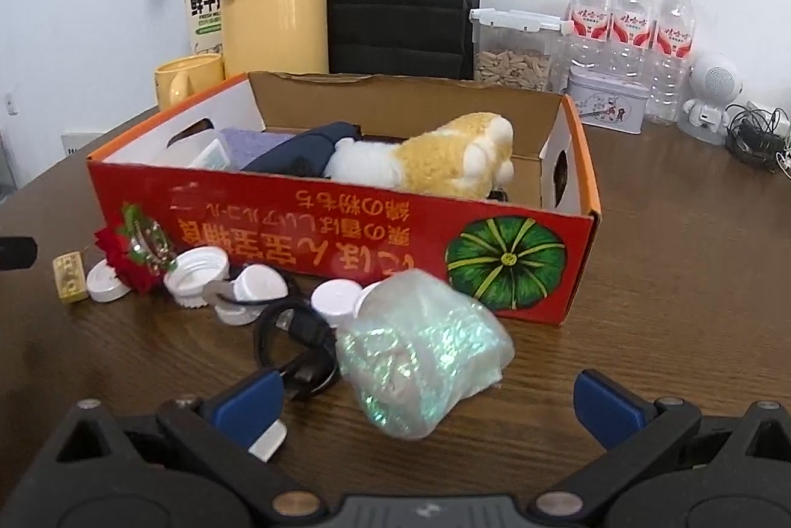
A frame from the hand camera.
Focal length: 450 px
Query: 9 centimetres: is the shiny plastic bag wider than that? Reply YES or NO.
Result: NO
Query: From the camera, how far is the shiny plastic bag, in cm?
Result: 15.5 centimetres
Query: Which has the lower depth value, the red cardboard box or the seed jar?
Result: The red cardboard box
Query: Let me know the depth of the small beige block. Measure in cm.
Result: 22.7 centimetres
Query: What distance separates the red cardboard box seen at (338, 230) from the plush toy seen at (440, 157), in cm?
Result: 7.2 centimetres
